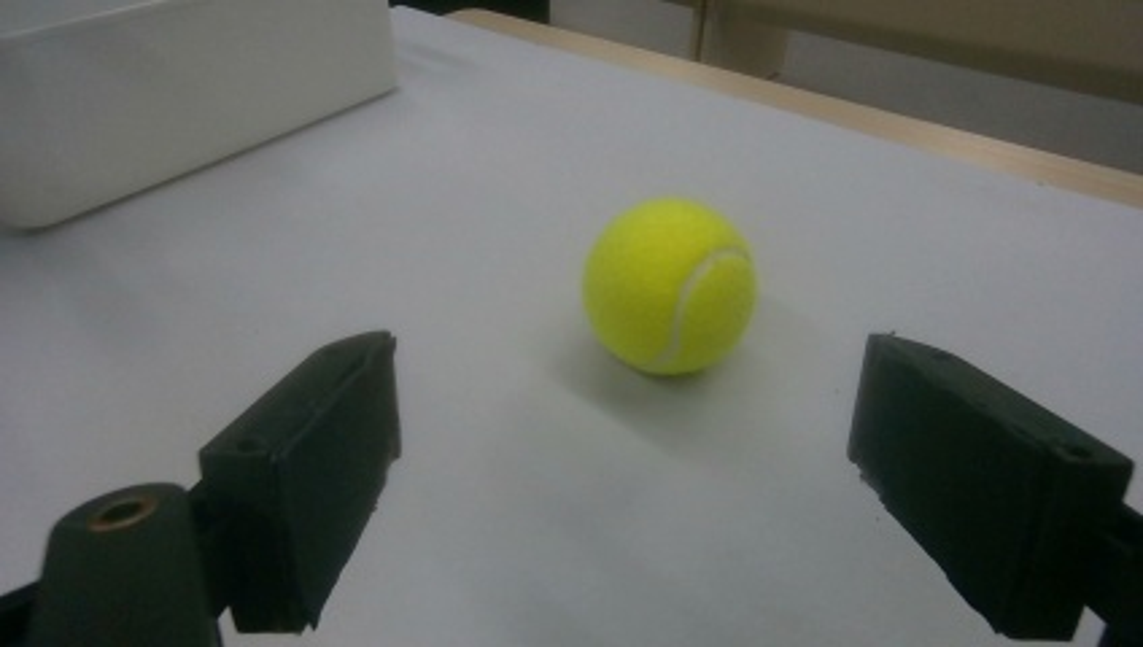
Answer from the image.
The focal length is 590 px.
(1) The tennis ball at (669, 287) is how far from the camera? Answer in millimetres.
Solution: 202 millimetres
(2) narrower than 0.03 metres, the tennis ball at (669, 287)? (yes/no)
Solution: no
